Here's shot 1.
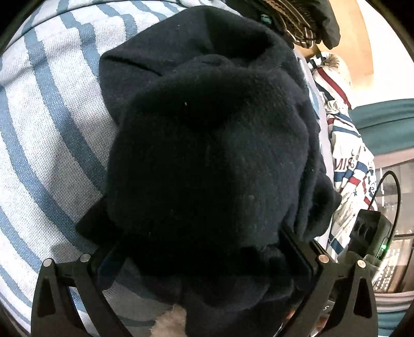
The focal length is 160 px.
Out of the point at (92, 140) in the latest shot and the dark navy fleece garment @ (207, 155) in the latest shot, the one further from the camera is the point at (92, 140) in the latest shot.
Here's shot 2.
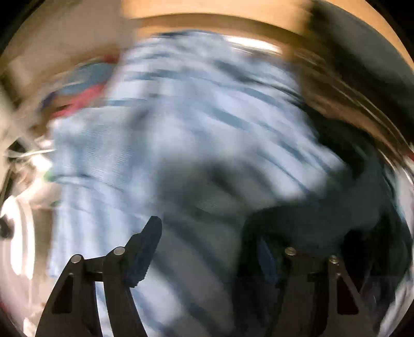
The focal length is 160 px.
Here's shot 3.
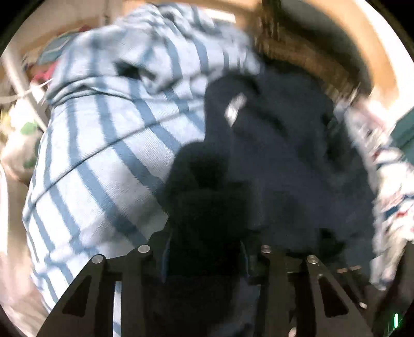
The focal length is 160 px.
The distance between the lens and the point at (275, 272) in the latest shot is 5.6 centimeters.
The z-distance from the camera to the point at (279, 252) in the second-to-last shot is 7.1 centimeters.
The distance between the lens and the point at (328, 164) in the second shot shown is 16.4 centimeters.
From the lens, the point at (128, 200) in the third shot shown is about 12.4 centimeters away.
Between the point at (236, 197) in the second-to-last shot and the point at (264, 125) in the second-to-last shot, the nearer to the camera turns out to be the point at (236, 197) in the second-to-last shot.
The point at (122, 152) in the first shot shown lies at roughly 6.9 centimeters from the camera.
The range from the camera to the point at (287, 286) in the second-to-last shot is 4.6 centimeters.
